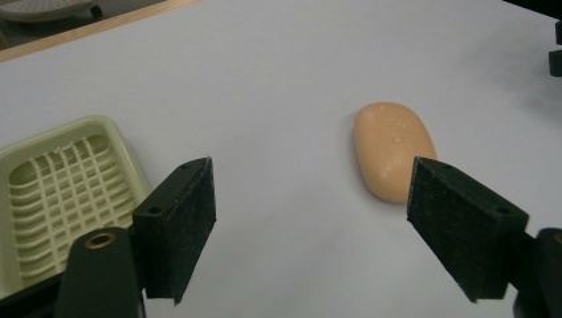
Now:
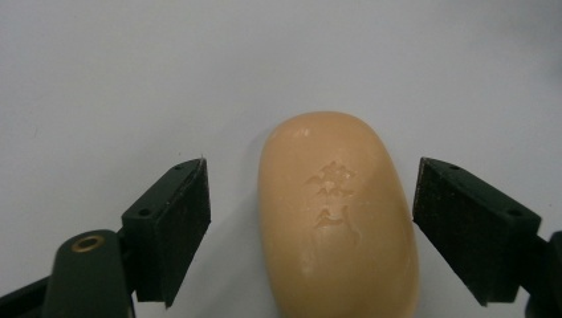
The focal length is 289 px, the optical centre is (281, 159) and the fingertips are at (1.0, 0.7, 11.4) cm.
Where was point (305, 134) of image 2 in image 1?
[380, 109]
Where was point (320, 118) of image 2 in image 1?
[387, 103]
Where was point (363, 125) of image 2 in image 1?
[410, 110]
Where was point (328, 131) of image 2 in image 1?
[392, 109]
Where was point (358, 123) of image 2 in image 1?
[408, 109]
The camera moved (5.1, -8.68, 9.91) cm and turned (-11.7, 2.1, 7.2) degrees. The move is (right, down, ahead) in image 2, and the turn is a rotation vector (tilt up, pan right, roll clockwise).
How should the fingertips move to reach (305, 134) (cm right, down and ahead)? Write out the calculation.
Match in image 1: (380, 109)
Lens distortion: small
Without the rotation = (380, 109) rotated by (11.7, -2.1, -7.2) degrees = (363, 34)
Shift in y = 34 − 134 = -100 px
Pixels from centre = 34 − 159 = -125 px
Depth = (focal length × move down − pixels from centre × move ahead) / shift = (289 × (-8.68) − (-125) × 9.91) / (-100) = (-2508.52 − (-1238.75)) / (-100) = -1269.77 / (-100) = 12.7 cm
Right of the camera = (x − centre x) × depth / focal length = (305 − 281) × 12.7 / 289 = 1.1 cm
Down from the camera = (y − centre y) × depth / focal length = (134 − 159) × 12.7 / 289 = -1.1 cm
From the fingertips = (right, down, depth) − fingertips = (1.1, -1.1, 12.7) − (1.0, 0.7, 11.4) = (0.1, -1.8, 1.3) cm
Would the fingertips close on that exact spot? no
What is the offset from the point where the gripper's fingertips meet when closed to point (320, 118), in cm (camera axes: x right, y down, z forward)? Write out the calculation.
Match in image 1: (387, 103)
Lens distortion: small
Without the rotation = (387, 103) rotated by (11.7, -2.1, -7.2) degrees = (370, 26)
Shift in y = 26 − 118 = -92 px
Pixels from centre = 26 − 159 = -133 px
Depth = (focal length × move down − pixels from centre × move ahead) / shift = (289 × (-8.68) − (-133) × 9.91) / (-92) = (-2508.52 − (-1318.03)) / (-92) = -1190.49 / (-92) = 12.9 cm
Right of the camera = (x − centre x) × depth / focal length = (320 − 281) × 12.9 / 289 = 1.7 cm
Down from the camera = (y − centre y) × depth / focal length = (118 − 159) × 12.9 / 289 = -1.8 cm
From the fingertips = (right, down, depth) − fingertips = (1.7, -1.8, 12.9) − (1.0, 0.7, 11.4) = (0.7, -2.5, 1.5) cm
Would the fingertips close on that exact spot? no
